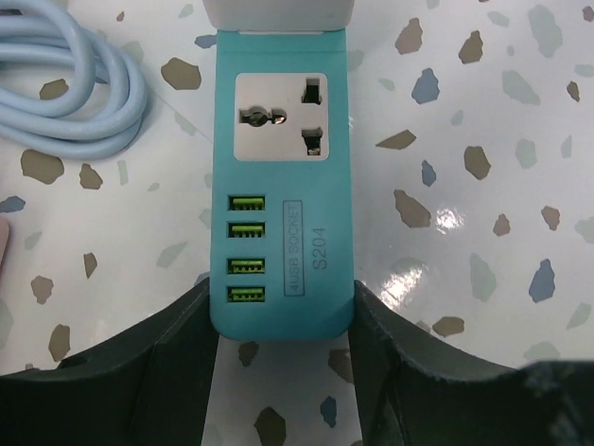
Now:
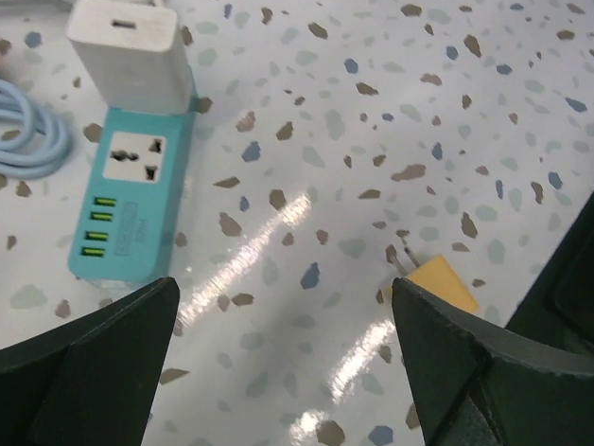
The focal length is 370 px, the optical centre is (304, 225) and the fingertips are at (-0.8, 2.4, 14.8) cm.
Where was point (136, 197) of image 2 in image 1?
[298, 189]
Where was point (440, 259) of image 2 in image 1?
out of view
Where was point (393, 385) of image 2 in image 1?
out of view
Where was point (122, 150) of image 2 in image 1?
[256, 105]
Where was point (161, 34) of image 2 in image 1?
out of view
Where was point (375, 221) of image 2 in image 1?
out of view
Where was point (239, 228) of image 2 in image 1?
[427, 214]
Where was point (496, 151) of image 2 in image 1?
out of view
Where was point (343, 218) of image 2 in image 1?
[580, 185]
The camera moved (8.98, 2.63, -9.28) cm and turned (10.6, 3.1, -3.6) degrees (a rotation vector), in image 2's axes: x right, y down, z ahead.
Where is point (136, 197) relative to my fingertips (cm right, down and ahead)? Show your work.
Match in image 1: (298, 189)
Lens distortion: small
Without the rotation = (298, 189) rotated by (-10.6, -3.1, 3.6) degrees = (278, 257)
Disparity in x = 278 - 136 = 142 px
Pixels from centre = 278 - 304 = -26 px
Depth = (focal length × move right - pixels from centre × move ahead) / disparity = (370 × 8.98 - (-26) × (-9.28)) / 142 = (3322.6 - 241.28) / 142 = 3081.32 / 142 = 21.7 cm
Right of the camera = (x - centre x) × depth / focal length = (136 - 304) × 21.7 / 370 = -9.9 cm
Down from the camera = (y - centre y) × depth / focal length = (197 - 225) × 21.7 / 370 = -1.6 cm
From the fingertips = (right, down, depth) - fingertips = (-9.9, -1.6, 21.7) - (-0.8, 2.4, 14.8) = (-9.1, -4.0, 6.9) cm
Would closing now pinch that exact spot? no
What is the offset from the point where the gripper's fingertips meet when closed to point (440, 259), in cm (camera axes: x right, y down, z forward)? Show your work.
Match in image 1: out of view, so can't triangulate
Depth ≈ 24.1 cm
Right of the camera = (x - centre x) × depth / focal length = (440 - 304) × 24.1 / 370 = 8.9 cm
Down from the camera = (y - centre y) × depth / focal length = (259 - 225) × 24.1 / 370 = 2.2 cm
From the fingertips = (right, down, depth) - fingertips = (8.9, 2.2, 24.1) - (-0.8, 2.4, 14.8) = (9.7, -0.2, 9.3) cm
Would closing now pinch that exact spot? no
